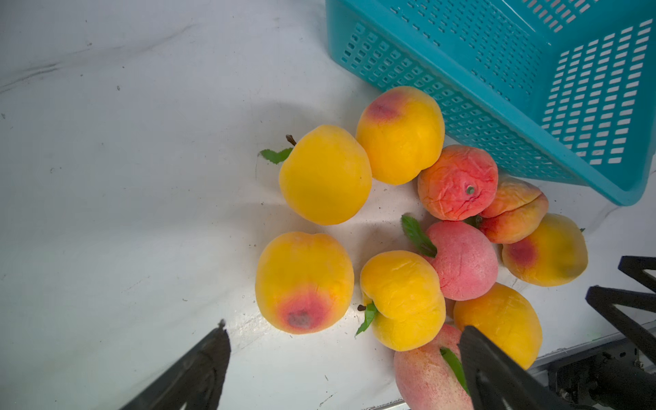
Query: Which side of the frame should the yellow peach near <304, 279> be slid toward to align with the gripper?
(a) left (b) right
Result: b
Query: Should the robot move its gripper left or right to get away from the green leaf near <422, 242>?
(a) left (b) right
Result: a
Query: which way do i move the gripper sideways to get away from the teal basket near <536, 77>?
(a) left (b) right
Result: a
Query: The teal basket near <536, 77> stays put; to reach it, must the yellow peach move farther from the camera or closer to it?
(a) farther (b) closer
Result: a
Query: Which way in the image, up or down, should the robot move the green leaf to put it at the teal basket near <536, 77>?
(a) up (b) down
Result: a
Query: Using the yellow peach as the anchor, which vertical direction in the image is the teal basket near <536, 77>? Choose up or down.
(a) down (b) up
Result: b
